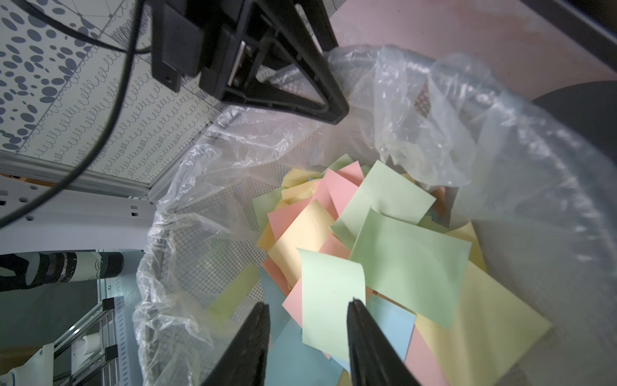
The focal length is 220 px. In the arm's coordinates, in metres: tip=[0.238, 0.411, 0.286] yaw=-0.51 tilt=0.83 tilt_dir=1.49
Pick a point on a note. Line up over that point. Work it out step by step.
Note: at (334, 283)
Spot straight below the gripper: (343, 291)
Gap right in the image ≈ -0.006 m
Gap up in the image ≈ 0.005 m
Image right, in the arm's axes = (cos(yaw), sin(yaw)) = (cos(-0.51), sin(-0.51)) = (0.873, -0.488)
Image up, in the arm's axes = (-sin(yaw), cos(yaw)) = (0.488, 0.873)
Move = gap right × image right + gap up × image up = -0.006 × (0.873, -0.488) + 0.005 × (0.488, 0.873) = (-0.003, 0.007) m
Goal = tip + move = (0.238, 0.411) + (-0.003, 0.007) = (0.235, 0.418) m
Length of the move = √((-0.003)² + 0.007²) = 0.008 m
Lined up before the move (within 0.02 m)? 0.008 < 0.02, so yes
